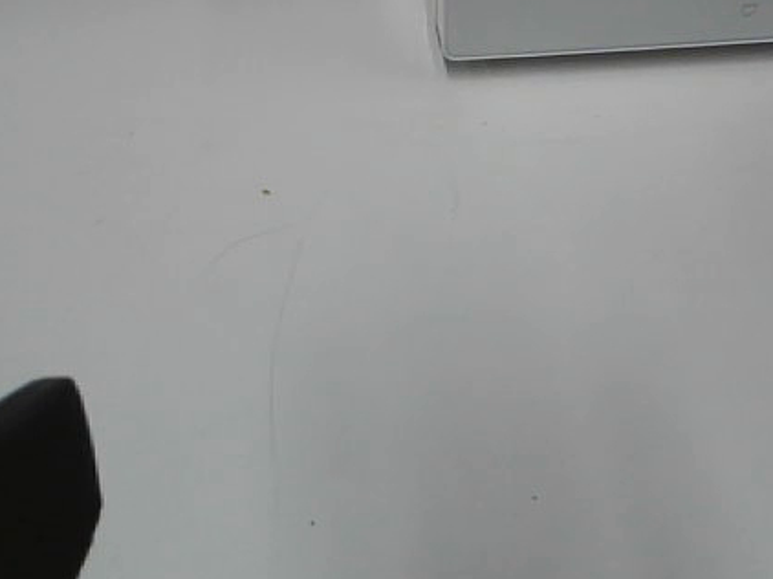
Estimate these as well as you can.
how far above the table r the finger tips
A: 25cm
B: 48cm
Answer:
A
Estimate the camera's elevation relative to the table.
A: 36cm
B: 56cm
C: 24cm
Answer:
A
